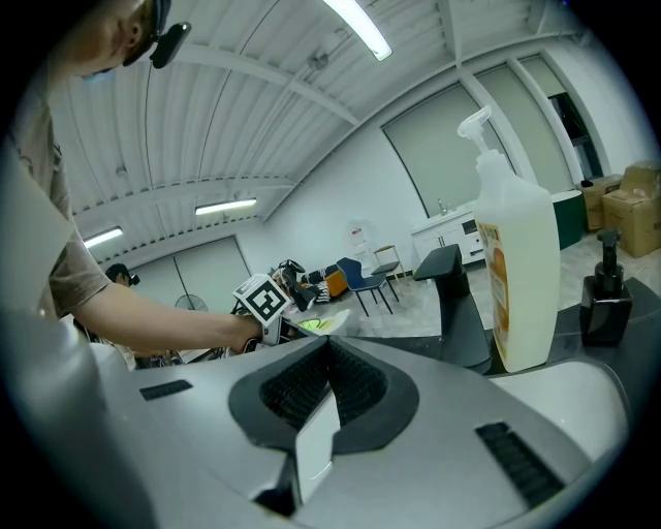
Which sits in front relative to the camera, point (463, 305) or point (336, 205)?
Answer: point (463, 305)
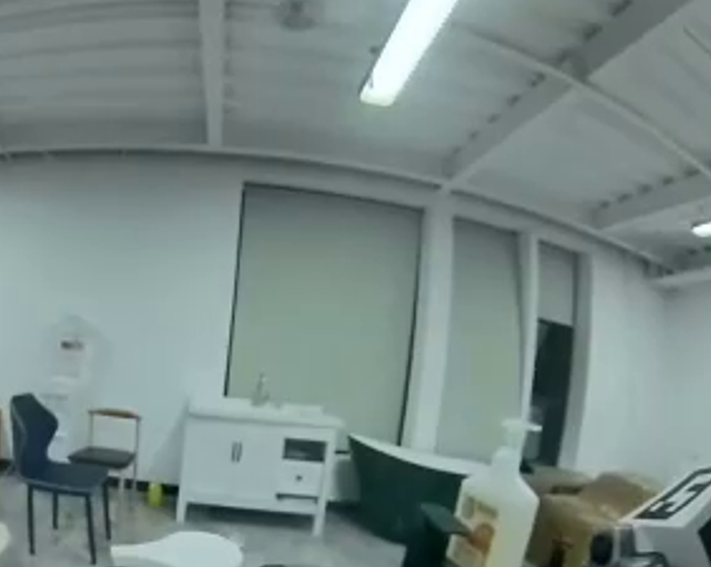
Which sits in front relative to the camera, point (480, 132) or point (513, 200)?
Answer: point (480, 132)
